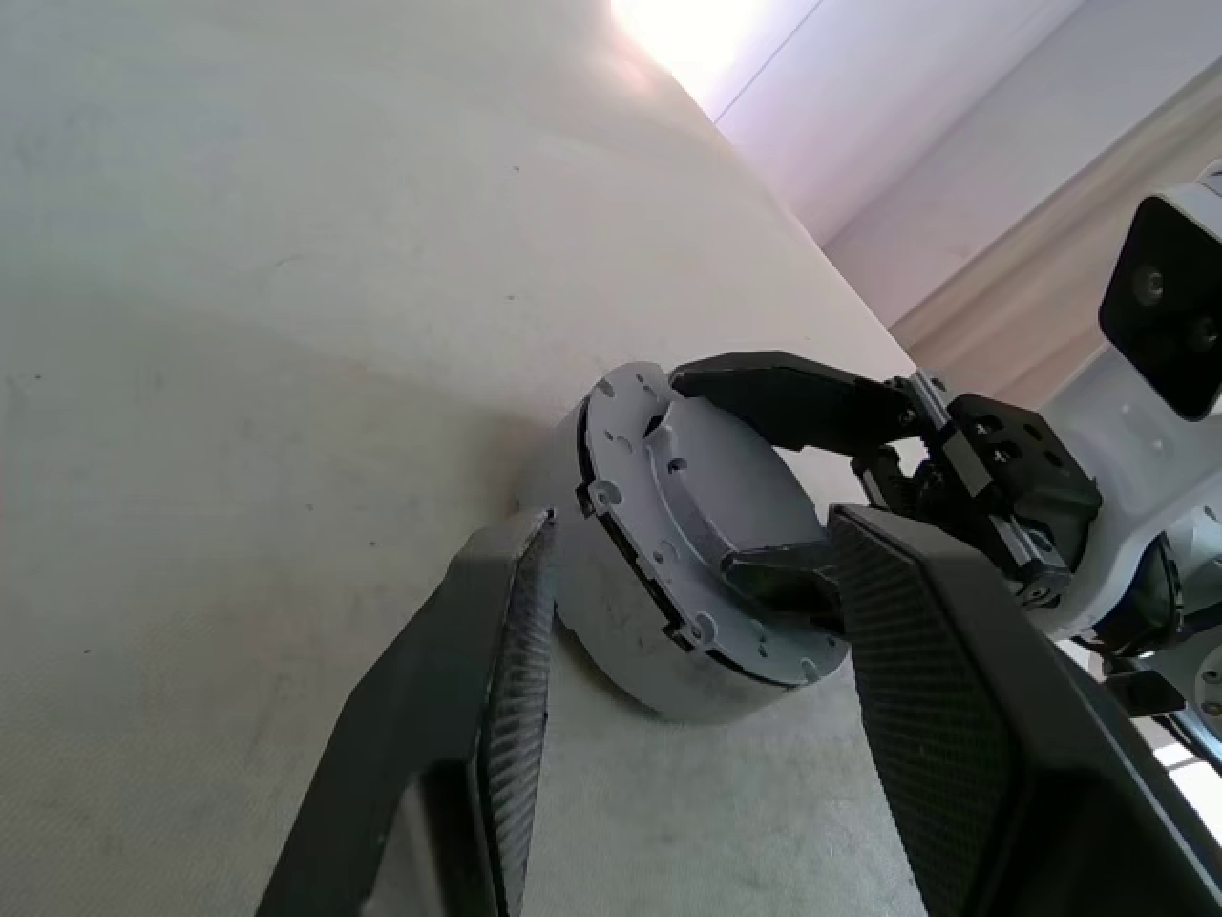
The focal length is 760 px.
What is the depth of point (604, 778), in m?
0.174
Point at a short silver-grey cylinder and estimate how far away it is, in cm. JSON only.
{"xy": [659, 486], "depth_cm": 18.6}
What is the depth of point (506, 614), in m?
0.073
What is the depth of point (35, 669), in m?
0.114
